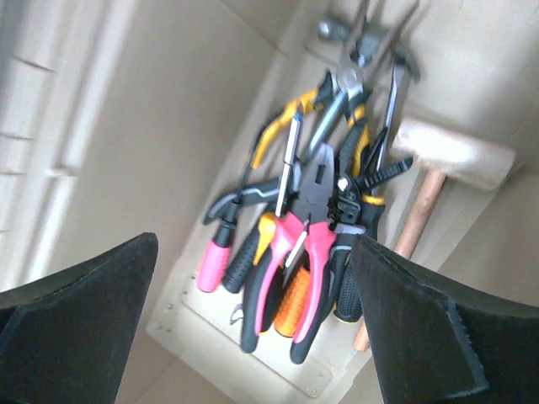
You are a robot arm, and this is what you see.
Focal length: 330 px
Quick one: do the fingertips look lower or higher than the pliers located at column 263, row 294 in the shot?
higher

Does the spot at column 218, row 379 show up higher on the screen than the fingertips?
no

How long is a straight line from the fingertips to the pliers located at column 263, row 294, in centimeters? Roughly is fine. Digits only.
10

